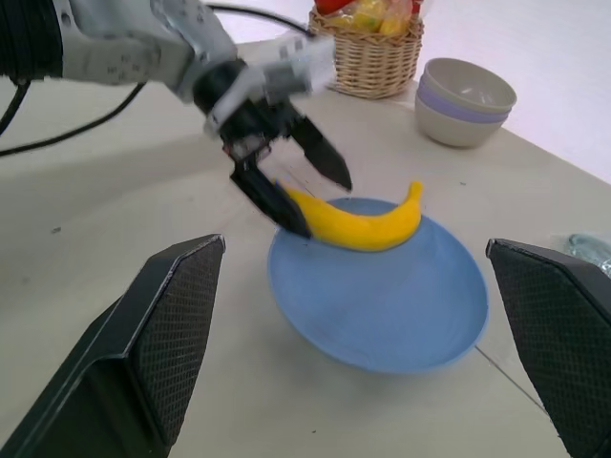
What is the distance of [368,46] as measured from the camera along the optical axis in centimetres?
56.8

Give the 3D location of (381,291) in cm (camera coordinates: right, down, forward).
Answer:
(7.2, 5.6, 33.5)

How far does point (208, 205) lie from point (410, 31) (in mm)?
449

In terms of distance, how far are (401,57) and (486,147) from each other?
0.19m

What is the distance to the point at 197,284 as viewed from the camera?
0.265ft

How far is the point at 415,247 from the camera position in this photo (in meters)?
0.38

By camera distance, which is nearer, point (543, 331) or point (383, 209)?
point (543, 331)

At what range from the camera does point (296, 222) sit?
292 mm

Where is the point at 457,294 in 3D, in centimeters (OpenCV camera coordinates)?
(13.8, 5.8, 33.1)

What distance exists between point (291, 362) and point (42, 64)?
9.85 inches

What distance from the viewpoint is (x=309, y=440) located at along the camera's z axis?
0.798ft

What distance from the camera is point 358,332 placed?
0.30m

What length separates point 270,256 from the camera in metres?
0.32

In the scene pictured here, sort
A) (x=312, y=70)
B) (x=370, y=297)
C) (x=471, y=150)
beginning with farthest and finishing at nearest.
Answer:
1. (x=471, y=150)
2. (x=370, y=297)
3. (x=312, y=70)

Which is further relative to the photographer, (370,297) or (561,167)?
(561,167)

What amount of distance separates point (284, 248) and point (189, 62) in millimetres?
171

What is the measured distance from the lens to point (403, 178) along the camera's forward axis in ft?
1.59

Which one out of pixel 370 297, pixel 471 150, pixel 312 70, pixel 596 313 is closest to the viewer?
pixel 596 313

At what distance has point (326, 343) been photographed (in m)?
0.28

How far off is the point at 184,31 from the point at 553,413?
0.919 feet

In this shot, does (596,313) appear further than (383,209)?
No

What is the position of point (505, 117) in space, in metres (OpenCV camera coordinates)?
(0.285, -0.154, 0.521)

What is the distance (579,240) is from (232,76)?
1.363 ft
